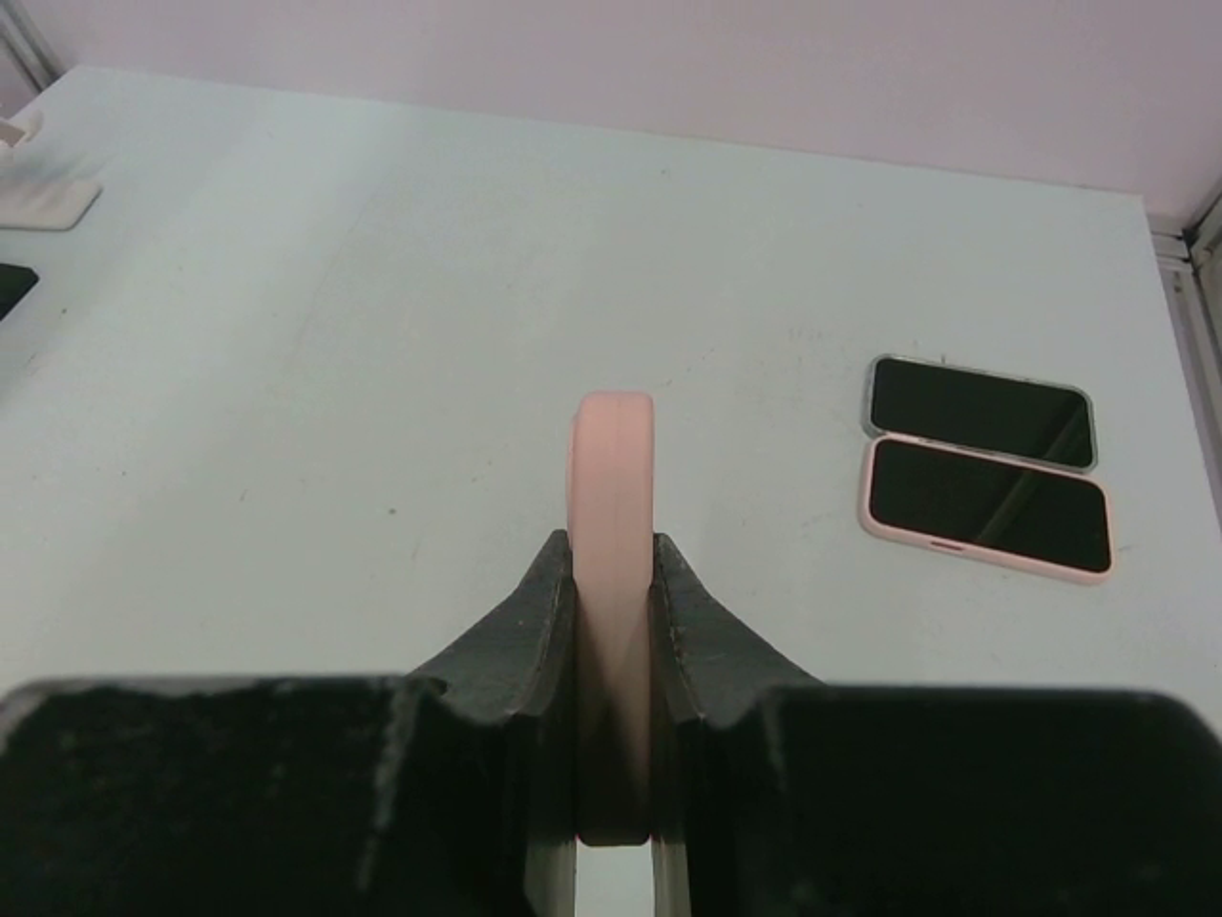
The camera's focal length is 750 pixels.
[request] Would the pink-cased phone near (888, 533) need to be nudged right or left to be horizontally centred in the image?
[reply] left
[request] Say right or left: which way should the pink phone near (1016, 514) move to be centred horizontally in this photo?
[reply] left
